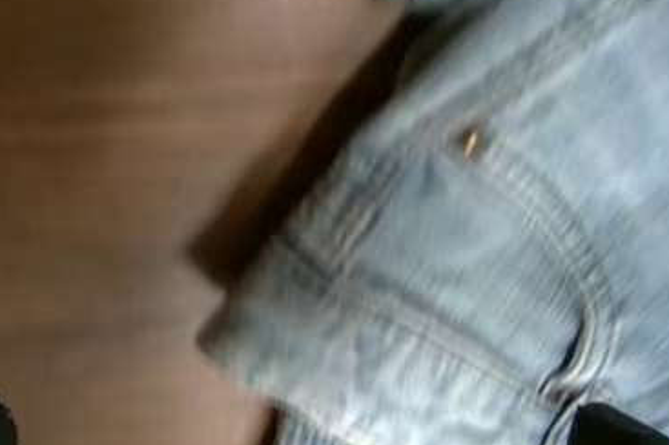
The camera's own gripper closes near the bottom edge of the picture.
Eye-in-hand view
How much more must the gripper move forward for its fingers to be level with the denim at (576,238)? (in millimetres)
98

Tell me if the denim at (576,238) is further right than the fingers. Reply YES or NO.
YES

